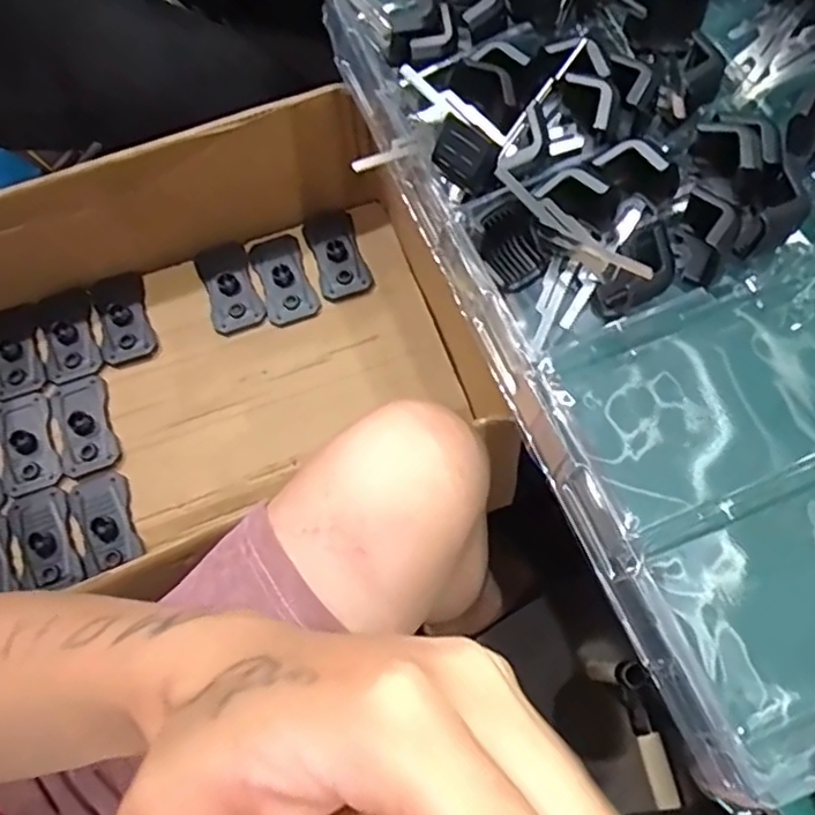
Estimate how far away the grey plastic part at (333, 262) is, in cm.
79.5
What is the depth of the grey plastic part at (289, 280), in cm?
78.8
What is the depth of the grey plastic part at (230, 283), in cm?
78.3
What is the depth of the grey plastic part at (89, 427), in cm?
73.0
